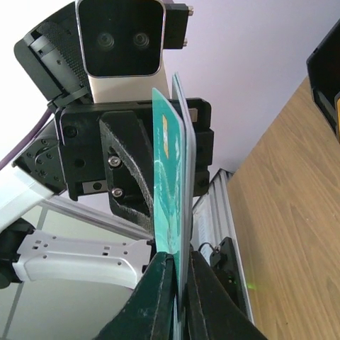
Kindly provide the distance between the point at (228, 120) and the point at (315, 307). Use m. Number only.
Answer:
0.407
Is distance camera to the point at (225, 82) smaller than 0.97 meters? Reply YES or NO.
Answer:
YES
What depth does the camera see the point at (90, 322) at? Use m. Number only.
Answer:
1.065
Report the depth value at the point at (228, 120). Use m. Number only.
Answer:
0.609
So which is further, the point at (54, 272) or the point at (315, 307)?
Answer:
point at (54, 272)
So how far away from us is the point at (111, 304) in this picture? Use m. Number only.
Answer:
0.997
